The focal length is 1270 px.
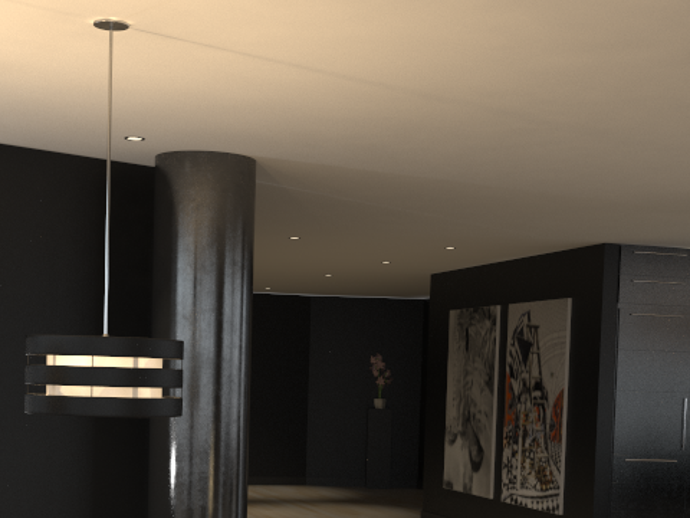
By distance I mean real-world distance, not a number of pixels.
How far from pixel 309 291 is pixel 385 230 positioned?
7381mm

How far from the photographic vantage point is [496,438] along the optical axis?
12229mm

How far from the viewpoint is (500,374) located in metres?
12.2

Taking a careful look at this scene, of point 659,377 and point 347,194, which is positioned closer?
point 347,194

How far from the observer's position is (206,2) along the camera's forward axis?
4.18 metres

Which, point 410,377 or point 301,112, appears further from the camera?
point 410,377

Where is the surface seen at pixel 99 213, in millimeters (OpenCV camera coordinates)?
(-1357, -245, 7122)

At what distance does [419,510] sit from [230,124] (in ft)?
32.1

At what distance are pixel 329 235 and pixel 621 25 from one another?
6.41m

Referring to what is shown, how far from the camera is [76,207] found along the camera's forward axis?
7.03 meters

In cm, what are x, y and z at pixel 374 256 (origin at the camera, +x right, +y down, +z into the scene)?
(28, -1, 1236)

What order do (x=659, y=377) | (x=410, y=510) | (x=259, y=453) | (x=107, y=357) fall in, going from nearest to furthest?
(x=107, y=357), (x=659, y=377), (x=410, y=510), (x=259, y=453)

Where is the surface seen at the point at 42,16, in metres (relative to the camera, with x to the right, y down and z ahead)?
(-1.01, -0.80, 4.39)

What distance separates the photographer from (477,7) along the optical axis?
417 centimetres

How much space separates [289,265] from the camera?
44.5ft

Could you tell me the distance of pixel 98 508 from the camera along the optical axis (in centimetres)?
698

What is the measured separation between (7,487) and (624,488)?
568 cm

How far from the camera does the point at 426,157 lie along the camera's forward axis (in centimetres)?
686

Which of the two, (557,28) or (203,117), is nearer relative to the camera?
(557,28)

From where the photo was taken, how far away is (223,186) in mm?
6843

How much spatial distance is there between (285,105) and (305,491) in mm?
12082

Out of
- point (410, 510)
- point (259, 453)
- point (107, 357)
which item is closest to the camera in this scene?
point (107, 357)

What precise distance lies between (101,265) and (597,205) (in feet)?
10.8
